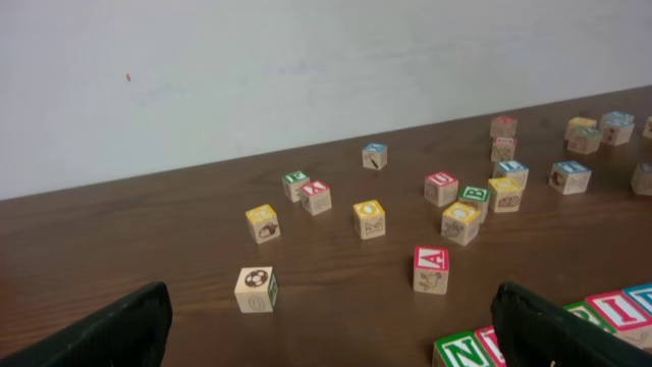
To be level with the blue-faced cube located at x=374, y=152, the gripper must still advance 41.0 cm.
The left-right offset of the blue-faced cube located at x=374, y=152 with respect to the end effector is 7.0 cm to the right.
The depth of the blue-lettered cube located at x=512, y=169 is 42.1 cm.
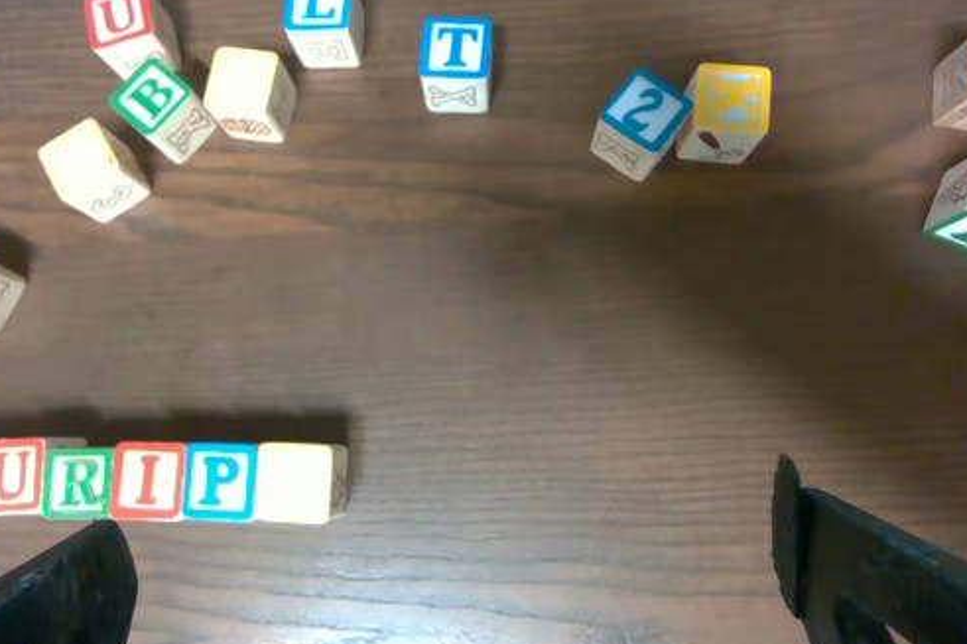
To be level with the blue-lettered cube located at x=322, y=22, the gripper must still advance 24.8 cm.
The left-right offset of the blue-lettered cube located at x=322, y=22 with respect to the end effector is 5.6 cm to the left.
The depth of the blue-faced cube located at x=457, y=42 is 28.1 cm.
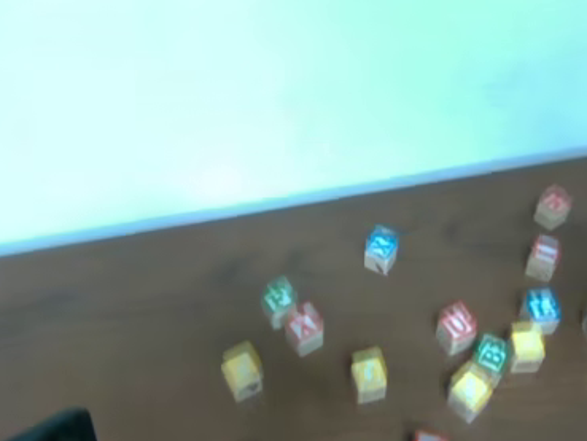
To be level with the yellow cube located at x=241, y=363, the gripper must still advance 34.5 cm.
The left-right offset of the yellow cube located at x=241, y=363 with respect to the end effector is 10.2 cm to the left.
